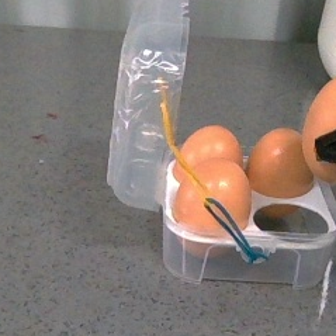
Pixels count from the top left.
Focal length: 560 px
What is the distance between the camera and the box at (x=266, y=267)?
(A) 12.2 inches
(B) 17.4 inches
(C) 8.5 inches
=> A
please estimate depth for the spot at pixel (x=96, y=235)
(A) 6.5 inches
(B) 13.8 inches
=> B
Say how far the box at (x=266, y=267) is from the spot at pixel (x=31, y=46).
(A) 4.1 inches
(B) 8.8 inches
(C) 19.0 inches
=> C
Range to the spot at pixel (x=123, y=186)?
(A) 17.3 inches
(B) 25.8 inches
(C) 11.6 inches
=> C
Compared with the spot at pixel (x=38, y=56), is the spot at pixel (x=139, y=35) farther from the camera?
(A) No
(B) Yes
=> A
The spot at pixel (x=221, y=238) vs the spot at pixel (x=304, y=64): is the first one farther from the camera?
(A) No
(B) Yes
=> A
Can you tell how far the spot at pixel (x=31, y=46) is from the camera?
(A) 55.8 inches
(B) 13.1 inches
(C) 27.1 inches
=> C
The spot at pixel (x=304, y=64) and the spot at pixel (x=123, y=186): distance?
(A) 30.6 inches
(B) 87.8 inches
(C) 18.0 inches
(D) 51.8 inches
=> C
